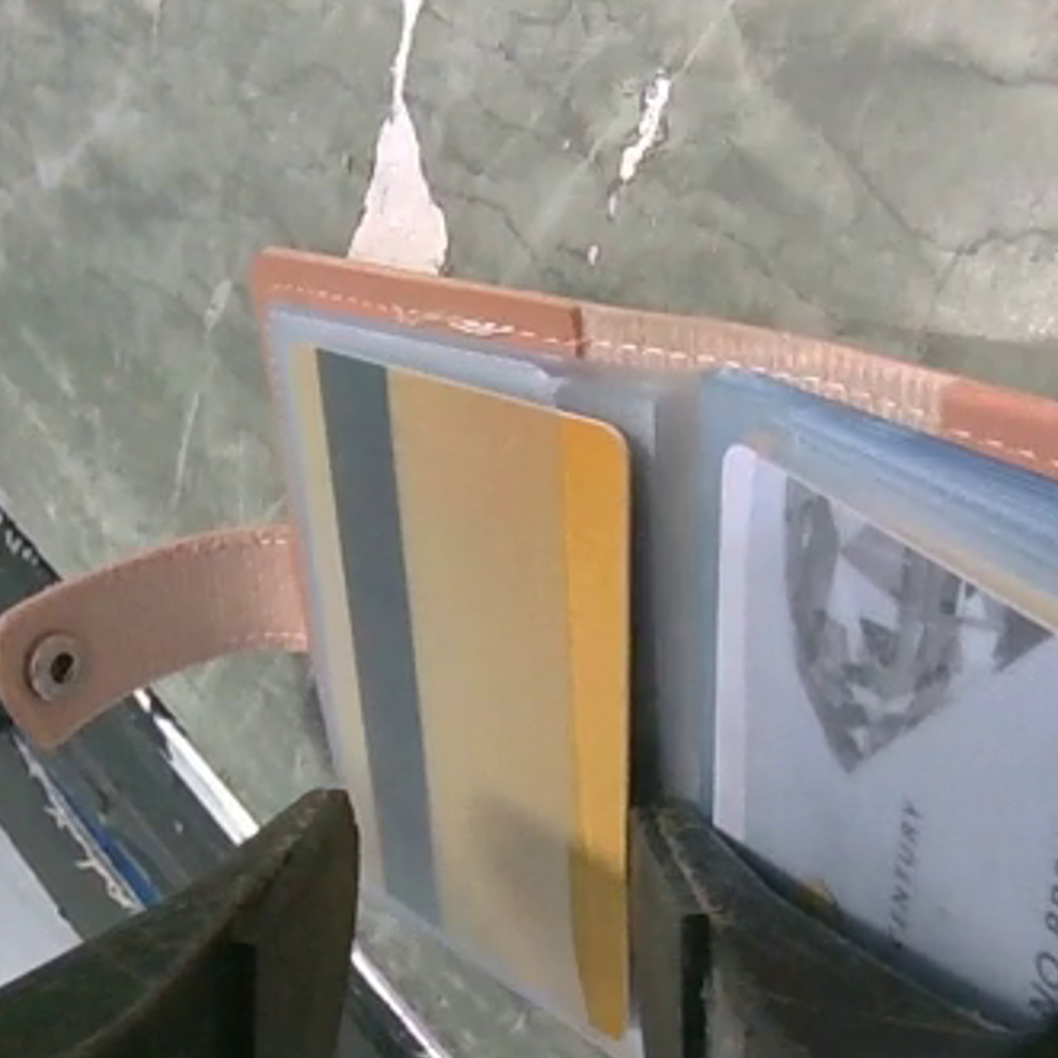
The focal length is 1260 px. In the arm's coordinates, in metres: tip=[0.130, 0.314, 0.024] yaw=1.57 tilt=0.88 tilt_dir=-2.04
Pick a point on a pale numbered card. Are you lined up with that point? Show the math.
Pale numbered card: pixel (934, 771)
Going straight down, the gripper lands at: (541, 793)
Error right in the picture: about 0.052 m
Error up in the picture: about 0.032 m
Picture right, in the arm's axes = (cos(yaw), sin(yaw)) = (cos(1.57), sin(1.57)) = (0.001, 1.000)
Picture up, in the arm's axes = (-sin(yaw), cos(yaw)) = (-1.000, 0.001)
Move = error right * picture right + error up * picture up = 0.052 * (0.001, 1.000) + 0.032 * (-1.000, 0.001) = (-0.032, 0.052) m
Target = tip + move = (0.130, 0.314) + (-0.032, 0.052) = (0.098, 0.366) m
Length of the move = sqrt((-0.032)^2 + 0.052^2) = 0.061 m
Lined up (within 0.02 m)? 0.061 >= 0.02, so no
